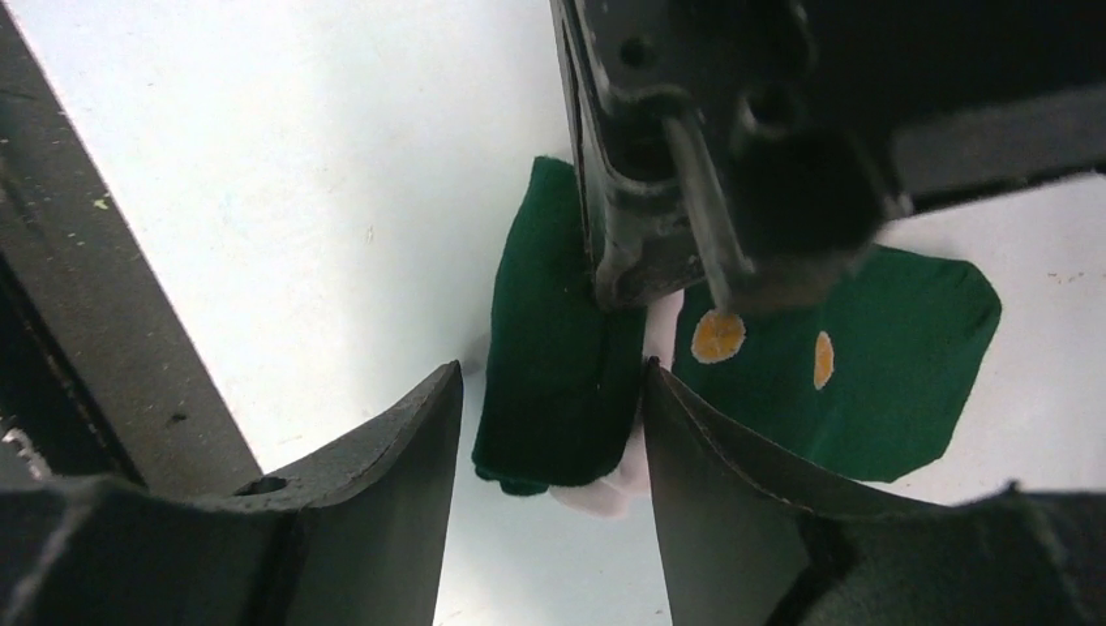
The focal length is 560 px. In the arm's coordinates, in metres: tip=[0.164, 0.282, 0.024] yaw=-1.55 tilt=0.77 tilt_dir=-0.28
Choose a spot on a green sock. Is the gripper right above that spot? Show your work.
Green sock: pixel (566, 346)
Where the gripper would land: (551, 376)
Gap right in the picture ≈ -0.001 m
Gap up in the picture ≈ 0.011 m
Picture right, in the arm's axes = (cos(yaw), sin(yaw)) = (cos(-1.55), sin(-1.55)) = (0.021, -1.000)
Picture up, in the arm's axes = (-sin(yaw), cos(yaw)) = (1.000, 0.021)
Move = gap right * picture right + gap up * picture up = -0.001 * (0.021, -1.000) + 0.011 * (1.000, 0.021) = (0.011, 0.001) m
Goal = tip + move = (0.164, 0.282) + (0.011, 0.001) = (0.175, 0.283) m
Length of the move = sqrt(0.011^2 + 0.001^2) = 0.011 m
Lined up (within 0.02 m)? 0.011 < 0.02, so yes
